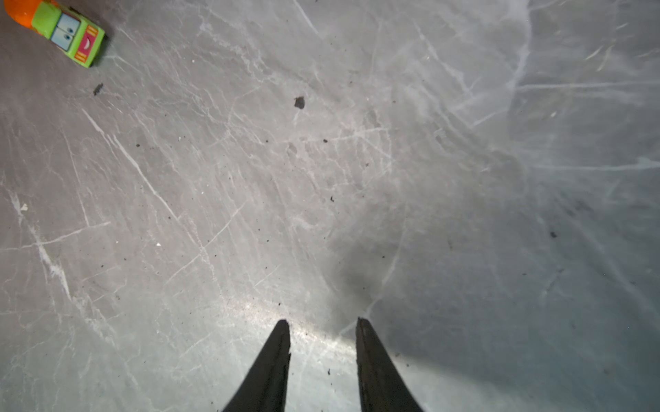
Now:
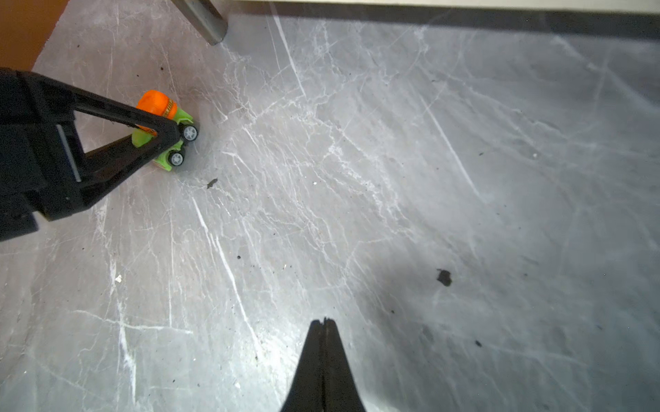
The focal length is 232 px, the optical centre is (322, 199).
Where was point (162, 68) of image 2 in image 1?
out of view
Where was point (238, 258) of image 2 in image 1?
[138, 146]
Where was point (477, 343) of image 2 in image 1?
[325, 140]
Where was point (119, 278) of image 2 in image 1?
[24, 207]
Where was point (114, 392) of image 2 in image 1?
[48, 299]
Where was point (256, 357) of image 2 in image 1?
[169, 217]
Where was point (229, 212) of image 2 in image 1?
[121, 109]
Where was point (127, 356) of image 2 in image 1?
[53, 267]
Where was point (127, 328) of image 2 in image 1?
[45, 244]
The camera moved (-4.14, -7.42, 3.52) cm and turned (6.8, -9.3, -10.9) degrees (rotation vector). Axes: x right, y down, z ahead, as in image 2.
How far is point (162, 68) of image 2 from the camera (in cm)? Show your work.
Match in image 1: out of view, so can't triangulate
Estimated depth ≈ 23.9 cm
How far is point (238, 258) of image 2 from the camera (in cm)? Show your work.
Match in image 1: (138, 146)
Lens distortion: small
With the camera's turn undone = (138, 146) rotated by (-6.8, 9.3, 10.9) degrees = (205, 152)
Parallax in y = 152 - 258 = -106 px
Pixels from centre = 152 - 199 = -47 px
Depth = (focal length * move down - pixels from centre * move ahead) / parallax = (232 * (-7.42) - (-47) * 3.52) / (-106) = (-1721.44 - (-165.44)) / (-106) = -1556 / (-106) = 14.7 cm
